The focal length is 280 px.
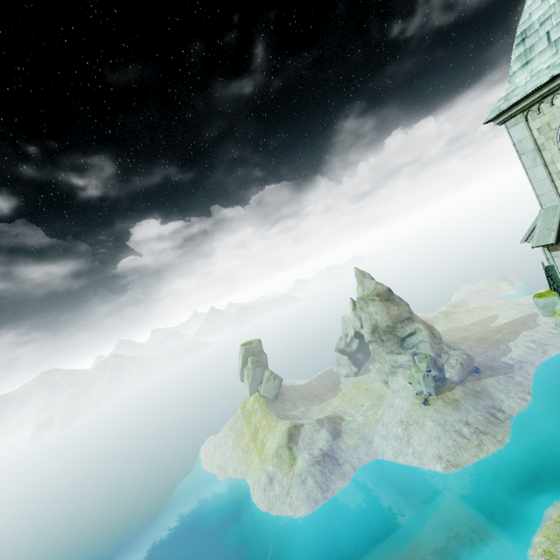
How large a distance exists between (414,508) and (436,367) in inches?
1008

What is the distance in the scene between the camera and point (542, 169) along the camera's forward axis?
12.5 m

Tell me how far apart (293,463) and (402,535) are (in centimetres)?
2141

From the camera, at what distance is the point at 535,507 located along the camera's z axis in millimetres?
36125

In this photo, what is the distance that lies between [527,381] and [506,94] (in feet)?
214

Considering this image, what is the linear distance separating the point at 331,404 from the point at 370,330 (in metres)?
25.1

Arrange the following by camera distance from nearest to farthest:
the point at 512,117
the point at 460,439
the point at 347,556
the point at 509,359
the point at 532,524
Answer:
the point at 512,117 < the point at 532,524 < the point at 347,556 < the point at 460,439 < the point at 509,359

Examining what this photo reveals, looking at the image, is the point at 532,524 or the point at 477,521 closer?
the point at 532,524

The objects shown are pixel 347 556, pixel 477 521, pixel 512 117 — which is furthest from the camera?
pixel 347 556

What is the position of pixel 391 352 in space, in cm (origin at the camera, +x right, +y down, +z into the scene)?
(2592, 1677, 6506)

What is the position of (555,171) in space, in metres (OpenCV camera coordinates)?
(11.95, -4.69, 12.16)

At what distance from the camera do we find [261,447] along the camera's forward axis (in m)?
66.8

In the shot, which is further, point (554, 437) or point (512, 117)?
point (554, 437)

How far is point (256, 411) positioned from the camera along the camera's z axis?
7494 centimetres

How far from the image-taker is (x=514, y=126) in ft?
41.8

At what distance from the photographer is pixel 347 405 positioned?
7219cm

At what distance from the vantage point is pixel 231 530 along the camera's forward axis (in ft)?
189

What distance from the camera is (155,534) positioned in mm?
66938

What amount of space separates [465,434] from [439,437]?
412 centimetres

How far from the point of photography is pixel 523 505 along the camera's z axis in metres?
37.8

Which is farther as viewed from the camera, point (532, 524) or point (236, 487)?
point (236, 487)

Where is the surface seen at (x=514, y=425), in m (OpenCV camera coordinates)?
(40.39, 25.14, 48.31)

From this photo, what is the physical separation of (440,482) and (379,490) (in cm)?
1050
